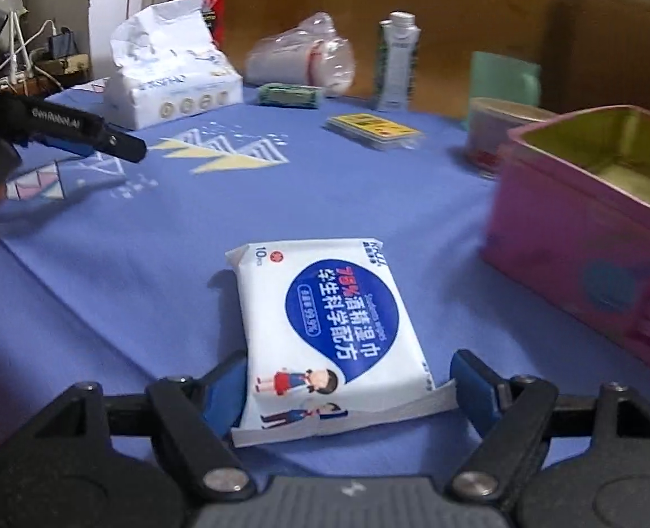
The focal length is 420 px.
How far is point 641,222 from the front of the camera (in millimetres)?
138

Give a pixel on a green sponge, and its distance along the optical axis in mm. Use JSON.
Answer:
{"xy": [291, 92], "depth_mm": 463}

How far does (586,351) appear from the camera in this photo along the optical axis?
161 millimetres

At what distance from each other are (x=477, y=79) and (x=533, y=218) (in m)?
0.314

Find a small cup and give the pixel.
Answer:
(501, 133)

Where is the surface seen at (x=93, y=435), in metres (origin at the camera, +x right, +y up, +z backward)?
(-0.045, -0.033, -0.068)

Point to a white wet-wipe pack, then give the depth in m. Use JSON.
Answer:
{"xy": [329, 331], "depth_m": 0.133}

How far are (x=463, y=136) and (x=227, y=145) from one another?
0.777 feet

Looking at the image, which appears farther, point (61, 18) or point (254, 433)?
point (61, 18)

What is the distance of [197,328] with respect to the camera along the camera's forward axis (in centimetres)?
17.2

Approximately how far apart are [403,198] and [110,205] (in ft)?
0.645

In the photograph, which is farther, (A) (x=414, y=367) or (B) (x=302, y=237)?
(B) (x=302, y=237)

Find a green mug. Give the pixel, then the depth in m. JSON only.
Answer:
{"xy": [506, 76], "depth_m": 0.398}

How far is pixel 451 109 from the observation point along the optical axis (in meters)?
0.525

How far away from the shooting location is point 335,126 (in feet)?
1.326

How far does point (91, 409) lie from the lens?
0.076 metres

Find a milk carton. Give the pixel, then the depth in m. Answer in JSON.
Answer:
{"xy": [398, 59], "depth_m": 0.463}

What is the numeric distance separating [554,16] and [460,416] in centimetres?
51.5

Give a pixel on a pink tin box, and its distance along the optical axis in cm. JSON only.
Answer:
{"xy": [644, 257], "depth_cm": 14.1}

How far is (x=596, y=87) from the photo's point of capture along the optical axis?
0.404 meters

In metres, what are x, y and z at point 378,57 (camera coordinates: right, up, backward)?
(0.064, 0.256, -0.480)

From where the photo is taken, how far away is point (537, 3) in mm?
418

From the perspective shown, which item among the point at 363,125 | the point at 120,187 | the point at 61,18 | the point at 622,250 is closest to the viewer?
the point at 622,250
